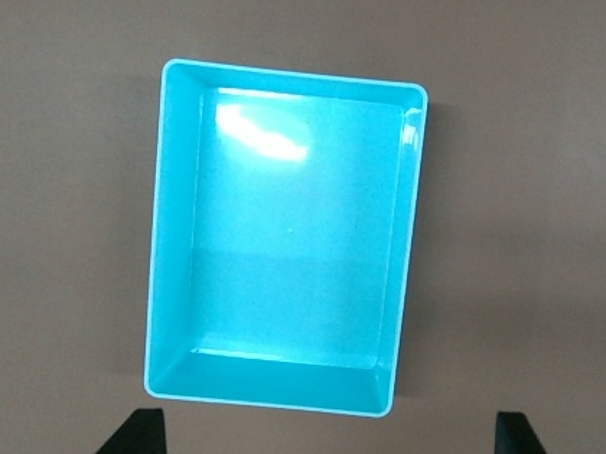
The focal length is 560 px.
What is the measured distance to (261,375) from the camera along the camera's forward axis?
61.0cm

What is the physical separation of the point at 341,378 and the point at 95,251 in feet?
1.01

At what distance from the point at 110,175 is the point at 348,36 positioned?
300 millimetres

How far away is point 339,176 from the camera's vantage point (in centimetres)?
61.8

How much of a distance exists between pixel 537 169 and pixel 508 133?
0.171 feet

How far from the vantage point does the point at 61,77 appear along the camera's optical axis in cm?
63.0

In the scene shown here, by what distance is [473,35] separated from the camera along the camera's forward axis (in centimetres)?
58.8

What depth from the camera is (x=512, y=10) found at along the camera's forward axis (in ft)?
1.91

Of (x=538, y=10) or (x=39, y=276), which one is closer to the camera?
(x=538, y=10)

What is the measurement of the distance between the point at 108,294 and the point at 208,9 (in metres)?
0.33

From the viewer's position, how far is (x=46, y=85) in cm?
63.3

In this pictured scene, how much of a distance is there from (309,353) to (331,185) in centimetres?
19.5

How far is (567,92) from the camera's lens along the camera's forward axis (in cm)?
58.6

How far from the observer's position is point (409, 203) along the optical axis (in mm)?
536

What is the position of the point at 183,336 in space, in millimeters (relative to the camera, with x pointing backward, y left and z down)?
(-639, 130, 122)

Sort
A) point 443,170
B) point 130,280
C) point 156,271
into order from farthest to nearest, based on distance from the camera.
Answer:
1. point 130,280
2. point 443,170
3. point 156,271

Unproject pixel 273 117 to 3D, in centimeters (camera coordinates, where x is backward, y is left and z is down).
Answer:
(-61.6, 3.0, -11.9)

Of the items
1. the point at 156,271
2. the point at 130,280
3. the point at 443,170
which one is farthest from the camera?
the point at 130,280

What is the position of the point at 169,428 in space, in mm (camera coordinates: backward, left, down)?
(-669, 154, 236)

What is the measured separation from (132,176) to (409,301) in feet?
1.11

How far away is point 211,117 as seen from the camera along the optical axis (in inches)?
24.46

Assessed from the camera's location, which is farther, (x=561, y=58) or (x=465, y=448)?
(x=465, y=448)
